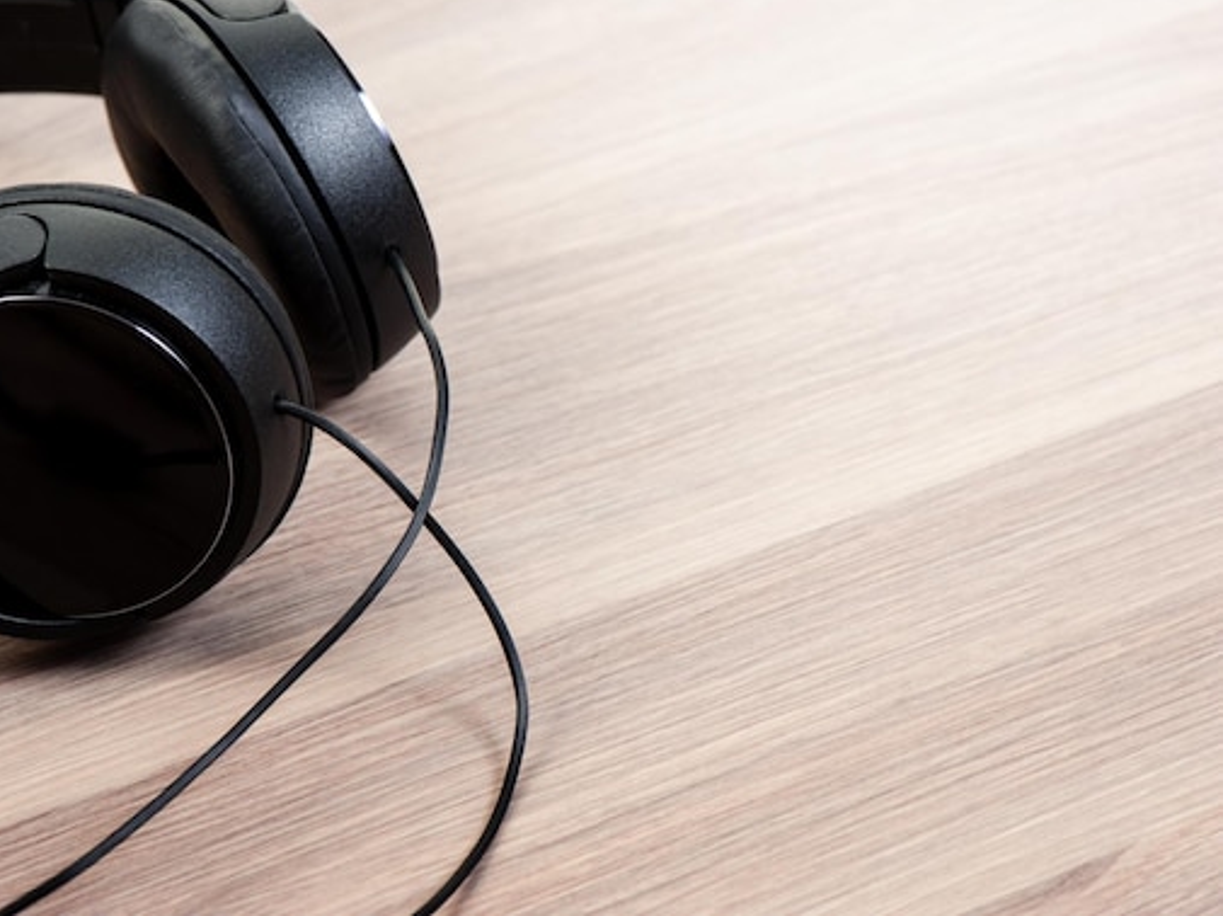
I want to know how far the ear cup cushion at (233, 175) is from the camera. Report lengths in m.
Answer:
0.506
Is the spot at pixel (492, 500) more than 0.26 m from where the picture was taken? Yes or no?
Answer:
Yes.
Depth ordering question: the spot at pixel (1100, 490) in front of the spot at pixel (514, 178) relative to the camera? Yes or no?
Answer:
Yes.
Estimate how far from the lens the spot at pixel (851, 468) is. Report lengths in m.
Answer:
0.527
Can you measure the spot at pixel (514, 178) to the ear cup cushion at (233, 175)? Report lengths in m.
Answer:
0.122
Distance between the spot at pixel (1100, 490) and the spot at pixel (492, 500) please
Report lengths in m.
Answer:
0.104
